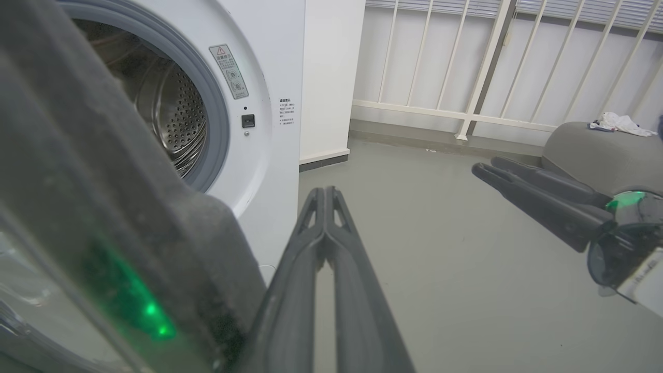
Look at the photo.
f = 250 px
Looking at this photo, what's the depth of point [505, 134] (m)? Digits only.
1.608
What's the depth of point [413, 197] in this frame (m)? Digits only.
1.153
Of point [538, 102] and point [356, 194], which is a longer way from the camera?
point [538, 102]
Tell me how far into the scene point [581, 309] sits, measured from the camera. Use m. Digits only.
0.697
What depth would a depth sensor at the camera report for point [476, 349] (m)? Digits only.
0.595
